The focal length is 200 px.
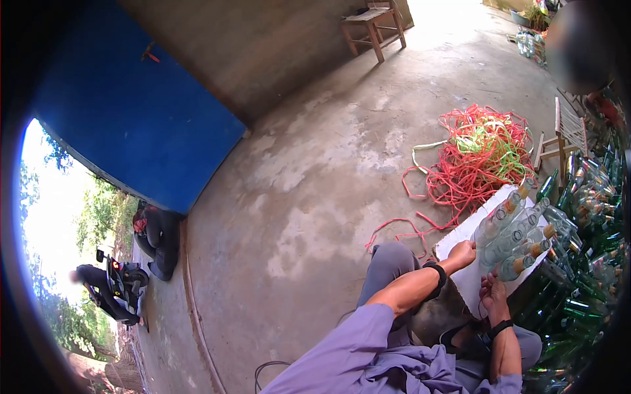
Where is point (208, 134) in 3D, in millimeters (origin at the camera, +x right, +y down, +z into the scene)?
(-1062, -552, 1497)

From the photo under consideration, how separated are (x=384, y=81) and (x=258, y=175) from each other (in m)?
1.234

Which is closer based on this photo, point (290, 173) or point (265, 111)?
point (290, 173)

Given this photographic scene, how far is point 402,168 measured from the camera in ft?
3.322

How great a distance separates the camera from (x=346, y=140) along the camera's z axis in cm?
126.6

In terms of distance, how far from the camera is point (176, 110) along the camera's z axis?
49.55 inches

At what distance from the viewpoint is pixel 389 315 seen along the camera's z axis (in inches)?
11.86

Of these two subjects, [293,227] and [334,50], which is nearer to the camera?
[293,227]

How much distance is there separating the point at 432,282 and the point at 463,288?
282 millimetres

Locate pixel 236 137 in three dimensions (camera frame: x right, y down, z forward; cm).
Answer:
(-88.0, -56.3, 172.0)

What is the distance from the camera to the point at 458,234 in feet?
1.928

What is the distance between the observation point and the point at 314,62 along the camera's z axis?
1671 mm

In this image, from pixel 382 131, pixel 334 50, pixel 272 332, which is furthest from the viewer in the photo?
pixel 334 50

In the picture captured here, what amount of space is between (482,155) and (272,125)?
5.337ft

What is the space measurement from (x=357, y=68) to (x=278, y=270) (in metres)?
1.759

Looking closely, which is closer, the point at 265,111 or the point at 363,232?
the point at 363,232

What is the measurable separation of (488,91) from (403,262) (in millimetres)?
1427

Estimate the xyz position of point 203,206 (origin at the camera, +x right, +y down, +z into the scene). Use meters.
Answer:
(-1.201, 0.092, 1.663)

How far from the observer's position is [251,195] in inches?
55.38

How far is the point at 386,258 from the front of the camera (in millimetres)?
425

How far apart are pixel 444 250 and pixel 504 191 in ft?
1.140

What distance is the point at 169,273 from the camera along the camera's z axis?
55.60 inches

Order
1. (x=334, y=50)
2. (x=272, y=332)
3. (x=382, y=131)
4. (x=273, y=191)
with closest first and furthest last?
1. (x=272, y=332)
2. (x=382, y=131)
3. (x=273, y=191)
4. (x=334, y=50)
